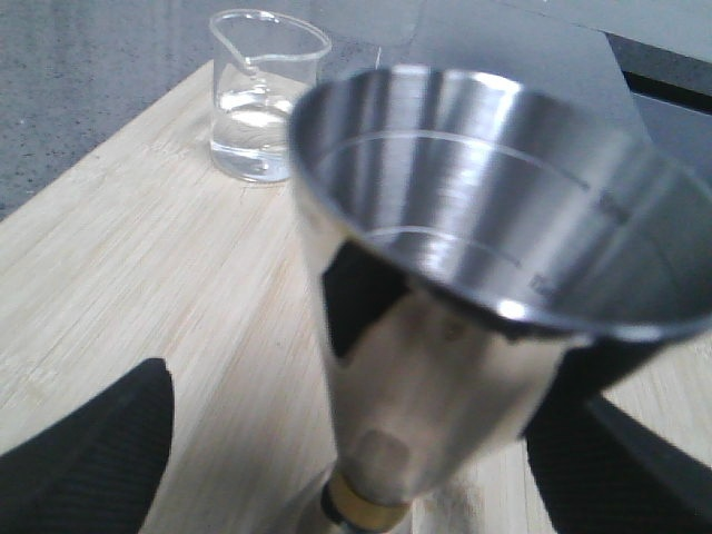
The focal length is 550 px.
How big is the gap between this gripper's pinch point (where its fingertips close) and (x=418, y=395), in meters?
0.06

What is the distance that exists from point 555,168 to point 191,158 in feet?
0.69

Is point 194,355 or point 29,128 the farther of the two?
point 29,128

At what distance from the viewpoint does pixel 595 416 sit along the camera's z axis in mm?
92

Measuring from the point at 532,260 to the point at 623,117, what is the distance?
0.47m

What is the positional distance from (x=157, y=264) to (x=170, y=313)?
2.5 cm

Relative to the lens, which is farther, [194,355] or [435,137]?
[194,355]

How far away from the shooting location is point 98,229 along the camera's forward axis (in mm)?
205

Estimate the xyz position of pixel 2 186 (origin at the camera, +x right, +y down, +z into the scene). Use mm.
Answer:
(-154, -25, 241)

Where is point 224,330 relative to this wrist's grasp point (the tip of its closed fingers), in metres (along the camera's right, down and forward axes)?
(-0.043, -0.005, 0.064)

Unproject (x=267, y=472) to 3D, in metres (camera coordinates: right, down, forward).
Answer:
(-0.024, 0.060, 0.146)

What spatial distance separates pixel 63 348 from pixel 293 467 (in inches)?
3.00

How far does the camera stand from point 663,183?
6.5 cm

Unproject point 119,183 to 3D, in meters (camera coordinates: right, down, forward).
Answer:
(-0.099, -0.026, 0.230)

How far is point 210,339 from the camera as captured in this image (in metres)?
0.18

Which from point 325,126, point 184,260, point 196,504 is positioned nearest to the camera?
point 325,126

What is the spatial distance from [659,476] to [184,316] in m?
0.14

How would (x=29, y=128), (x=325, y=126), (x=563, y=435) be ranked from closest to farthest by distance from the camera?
1. (x=325, y=126)
2. (x=563, y=435)
3. (x=29, y=128)

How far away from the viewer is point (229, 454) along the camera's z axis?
0.15 m

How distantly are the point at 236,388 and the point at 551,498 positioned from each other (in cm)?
9.3

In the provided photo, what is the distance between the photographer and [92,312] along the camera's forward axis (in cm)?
17.5

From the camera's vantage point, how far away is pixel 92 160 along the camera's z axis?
239 millimetres

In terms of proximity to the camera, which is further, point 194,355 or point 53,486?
point 194,355

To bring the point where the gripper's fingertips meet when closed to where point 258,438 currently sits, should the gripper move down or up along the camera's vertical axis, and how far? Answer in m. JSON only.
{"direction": "down", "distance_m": 0.021}

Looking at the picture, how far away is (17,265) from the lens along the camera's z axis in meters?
0.18

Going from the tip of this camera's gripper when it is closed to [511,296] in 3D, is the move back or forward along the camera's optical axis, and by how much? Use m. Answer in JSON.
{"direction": "back", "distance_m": 0.040}

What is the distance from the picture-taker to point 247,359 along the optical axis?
174mm
